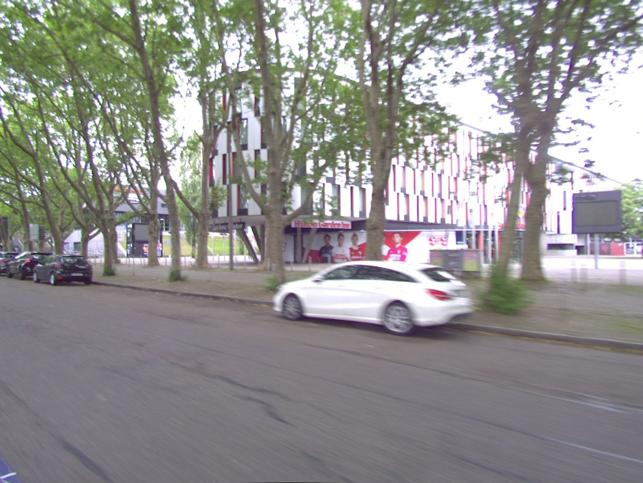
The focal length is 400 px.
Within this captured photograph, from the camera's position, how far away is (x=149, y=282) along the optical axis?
20.5m

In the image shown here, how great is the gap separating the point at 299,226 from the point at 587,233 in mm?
22338

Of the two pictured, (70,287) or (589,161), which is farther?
(70,287)

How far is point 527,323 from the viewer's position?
29.1 feet

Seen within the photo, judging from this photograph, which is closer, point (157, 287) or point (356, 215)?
point (157, 287)

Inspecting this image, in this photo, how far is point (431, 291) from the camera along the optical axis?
24.5ft

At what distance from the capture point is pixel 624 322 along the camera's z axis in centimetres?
874

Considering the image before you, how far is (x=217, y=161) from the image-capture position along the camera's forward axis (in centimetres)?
3918

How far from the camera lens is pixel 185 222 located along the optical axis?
226 feet

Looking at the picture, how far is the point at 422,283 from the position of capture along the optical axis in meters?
7.64

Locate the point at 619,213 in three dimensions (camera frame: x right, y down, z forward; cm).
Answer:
(1982, -183, 2831)

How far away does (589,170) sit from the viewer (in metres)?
16.3

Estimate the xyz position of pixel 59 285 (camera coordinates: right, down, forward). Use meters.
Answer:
(-12.58, 2.04, 18.40)

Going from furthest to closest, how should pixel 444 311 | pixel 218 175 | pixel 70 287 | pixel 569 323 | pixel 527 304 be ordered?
pixel 218 175 → pixel 70 287 → pixel 527 304 → pixel 569 323 → pixel 444 311

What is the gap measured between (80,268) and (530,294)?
61.9 ft

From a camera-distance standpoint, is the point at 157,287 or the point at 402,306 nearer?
the point at 402,306

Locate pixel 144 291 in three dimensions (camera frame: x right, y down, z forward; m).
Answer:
(-7.70, 2.11, 16.93)

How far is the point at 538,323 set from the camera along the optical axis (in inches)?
349

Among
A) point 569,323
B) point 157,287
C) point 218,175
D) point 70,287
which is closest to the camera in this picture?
point 569,323

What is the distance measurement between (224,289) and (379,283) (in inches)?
391

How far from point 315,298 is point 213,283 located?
39.3ft

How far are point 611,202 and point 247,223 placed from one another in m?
29.6

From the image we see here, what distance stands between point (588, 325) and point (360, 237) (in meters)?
34.5
